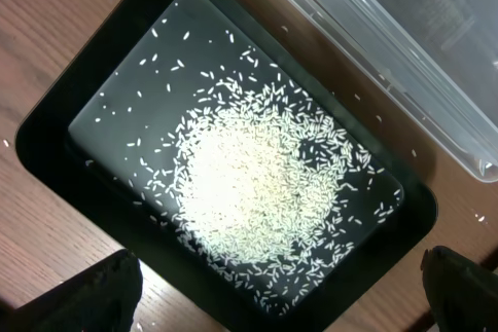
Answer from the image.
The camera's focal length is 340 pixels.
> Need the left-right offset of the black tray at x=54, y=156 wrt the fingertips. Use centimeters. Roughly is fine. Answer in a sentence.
Centering the tool tip on the black tray at x=54, y=156 calls for a sideways translation of 18 centimeters left.
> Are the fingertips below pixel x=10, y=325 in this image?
No.
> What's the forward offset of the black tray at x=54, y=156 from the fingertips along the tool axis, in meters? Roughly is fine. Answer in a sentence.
Looking down the gripper's axis, the fingertips are behind the black tray at x=54, y=156 by 0.16 meters.
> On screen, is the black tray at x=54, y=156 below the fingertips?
No.
